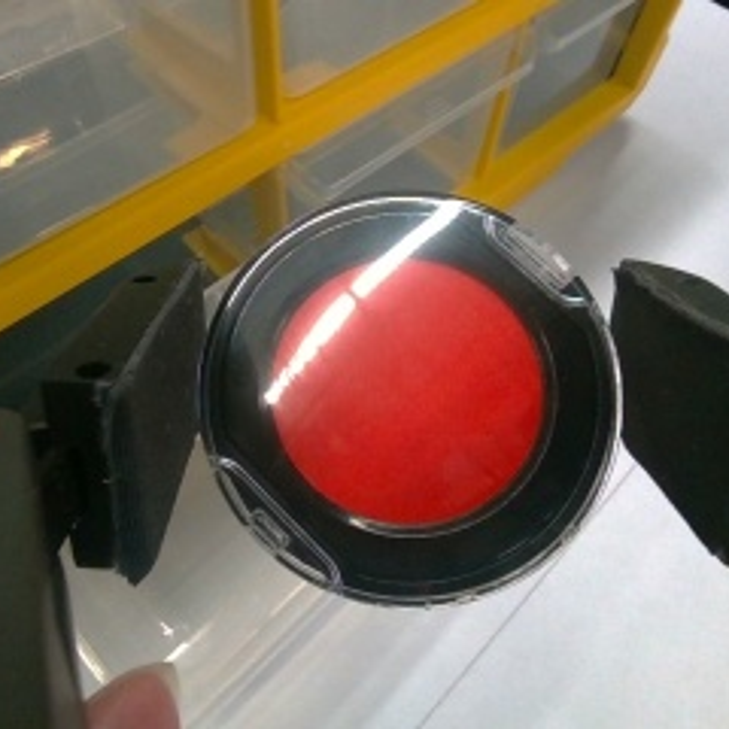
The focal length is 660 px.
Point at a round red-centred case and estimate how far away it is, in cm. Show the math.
Pixel: (411, 381)
Opposite edges: (201, 399), (618, 399)
Size in pixels = 618 - 201 = 417 px
Actual size ≈ 5.5 cm
Depth = focal length * actual size / size in pixels = 660 * 5.5 / 417 = 8.7 cm
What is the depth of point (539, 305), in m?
0.09
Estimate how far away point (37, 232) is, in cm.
15.6
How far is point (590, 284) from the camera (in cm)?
32.1
